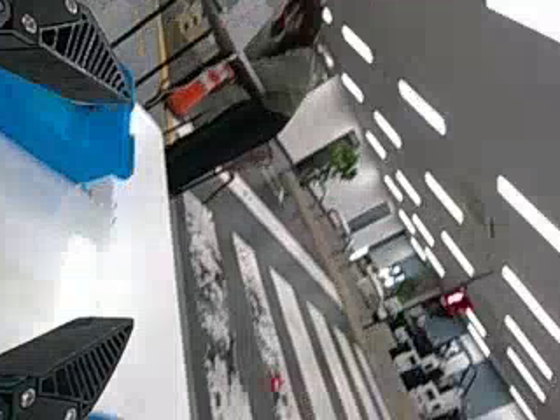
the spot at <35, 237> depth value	0.41m
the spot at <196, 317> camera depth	2.16m
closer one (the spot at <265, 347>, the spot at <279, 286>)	the spot at <265, 347>
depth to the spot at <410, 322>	7.39m
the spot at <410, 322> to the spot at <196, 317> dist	6.23m
